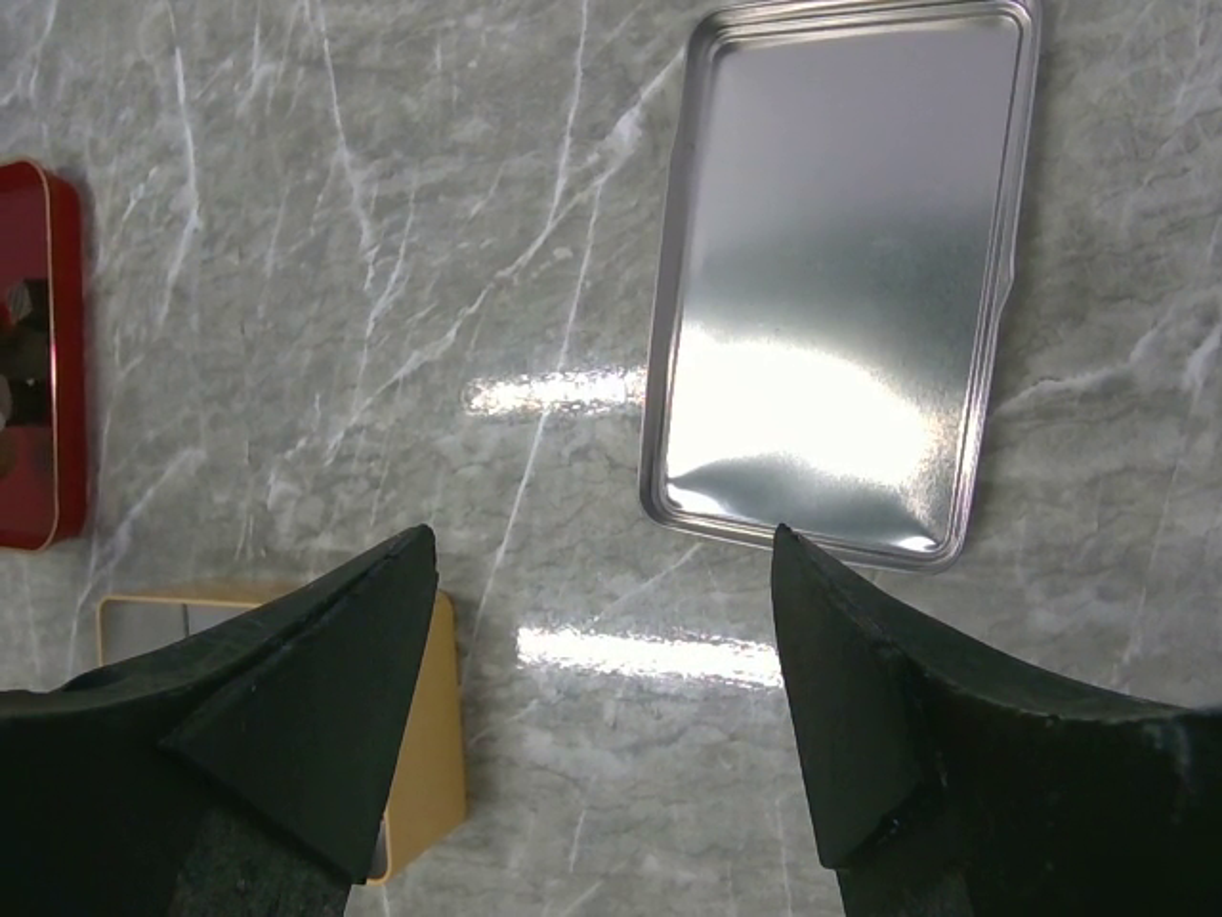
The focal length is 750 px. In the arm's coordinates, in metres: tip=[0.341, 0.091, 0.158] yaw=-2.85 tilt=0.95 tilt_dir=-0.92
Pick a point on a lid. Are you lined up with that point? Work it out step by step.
Lid: pixel (850, 148)
Spot straight below the gripper: (786, 500)
Offset right in the picture ≈ 0.023 m
Offset up in the picture ≈ 0.127 m
Picture right, in the arm's axes = (cos(yaw), sin(yaw)) = (cos(-2.85), sin(-2.85)) = (-0.958, -0.287)
Picture up, in the arm's axes = (-sin(yaw), cos(yaw)) = (0.287, -0.958)
Move = offset right × picture right + offset up × picture up = 0.023 × (-0.958, -0.287) + 0.127 × (0.287, -0.958) = (0.014, -0.128) m
New position = tip + move = (0.341, 0.091) + (0.014, -0.128) = (0.355, -0.037) m
Length of the move = √(0.014² + (-0.128)²) = 0.129 m
Lined up (within 0.02 m)? 0.129 ≥ 0.02, so no
